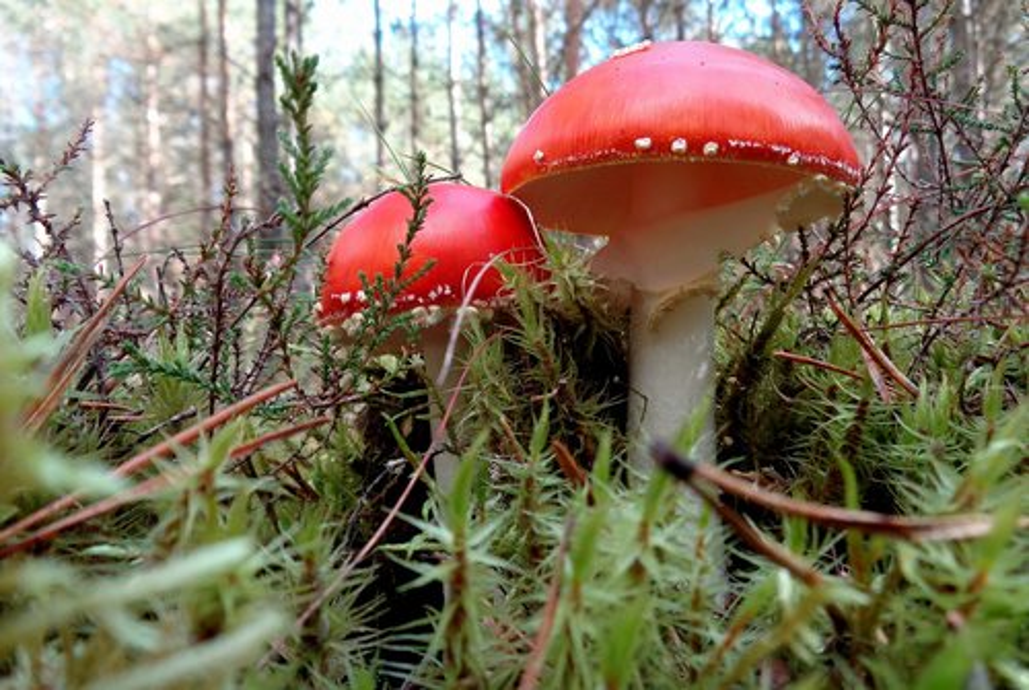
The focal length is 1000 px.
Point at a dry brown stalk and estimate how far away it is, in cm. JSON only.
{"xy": [77, 355], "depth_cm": 23.7}
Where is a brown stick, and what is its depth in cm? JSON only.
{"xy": [826, 511], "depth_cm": 18.2}
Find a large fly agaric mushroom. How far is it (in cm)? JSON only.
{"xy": [678, 190], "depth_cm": 31.0}
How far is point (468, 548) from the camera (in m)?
0.192
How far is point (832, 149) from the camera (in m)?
0.271
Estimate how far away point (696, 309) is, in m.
0.313
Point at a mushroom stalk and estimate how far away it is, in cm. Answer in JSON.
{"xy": [671, 369], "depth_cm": 31.0}
